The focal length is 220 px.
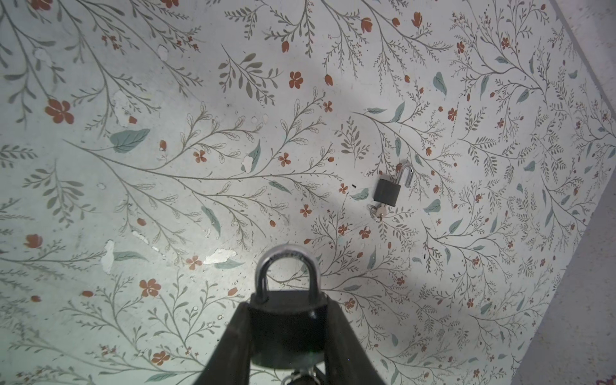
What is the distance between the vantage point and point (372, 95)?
10.26 inches

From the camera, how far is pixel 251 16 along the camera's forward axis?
20.7 centimetres

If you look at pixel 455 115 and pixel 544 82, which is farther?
pixel 544 82

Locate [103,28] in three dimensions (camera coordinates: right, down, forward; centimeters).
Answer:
(-15.2, -12.4, 17.5)

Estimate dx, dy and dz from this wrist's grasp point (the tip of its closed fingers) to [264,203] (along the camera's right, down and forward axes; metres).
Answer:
(-0.028, -0.038, 0.146)

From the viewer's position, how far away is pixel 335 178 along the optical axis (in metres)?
0.26

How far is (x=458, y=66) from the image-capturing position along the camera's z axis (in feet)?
0.97

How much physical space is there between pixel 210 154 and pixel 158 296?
0.15 metres

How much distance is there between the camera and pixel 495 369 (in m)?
0.44

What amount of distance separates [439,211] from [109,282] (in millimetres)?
418

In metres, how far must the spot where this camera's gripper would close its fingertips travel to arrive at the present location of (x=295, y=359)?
0.01

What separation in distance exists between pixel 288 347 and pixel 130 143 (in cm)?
20.4

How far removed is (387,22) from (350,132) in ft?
0.41

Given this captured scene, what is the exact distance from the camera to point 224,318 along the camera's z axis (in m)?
0.24

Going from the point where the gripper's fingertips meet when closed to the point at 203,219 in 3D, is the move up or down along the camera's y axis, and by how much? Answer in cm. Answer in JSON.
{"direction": "up", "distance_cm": 2.3}

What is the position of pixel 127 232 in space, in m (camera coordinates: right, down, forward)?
(-0.153, 0.037, 0.203)

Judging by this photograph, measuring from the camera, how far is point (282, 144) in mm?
236

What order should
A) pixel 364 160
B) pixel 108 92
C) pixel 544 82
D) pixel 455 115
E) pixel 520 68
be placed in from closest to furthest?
pixel 108 92 → pixel 364 160 → pixel 455 115 → pixel 520 68 → pixel 544 82

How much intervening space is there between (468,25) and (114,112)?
1.416ft

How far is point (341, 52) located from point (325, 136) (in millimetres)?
88

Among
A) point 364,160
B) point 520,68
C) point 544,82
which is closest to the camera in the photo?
point 364,160

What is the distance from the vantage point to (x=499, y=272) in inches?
15.65

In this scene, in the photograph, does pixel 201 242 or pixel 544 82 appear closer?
pixel 201 242

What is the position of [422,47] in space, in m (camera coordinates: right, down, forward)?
(0.168, -0.169, 0.272)

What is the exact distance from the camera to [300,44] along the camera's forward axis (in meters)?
0.23

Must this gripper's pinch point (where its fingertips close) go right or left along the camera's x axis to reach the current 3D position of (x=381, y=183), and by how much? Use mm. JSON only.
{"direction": "right", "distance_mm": 118}

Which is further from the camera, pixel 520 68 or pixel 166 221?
pixel 520 68
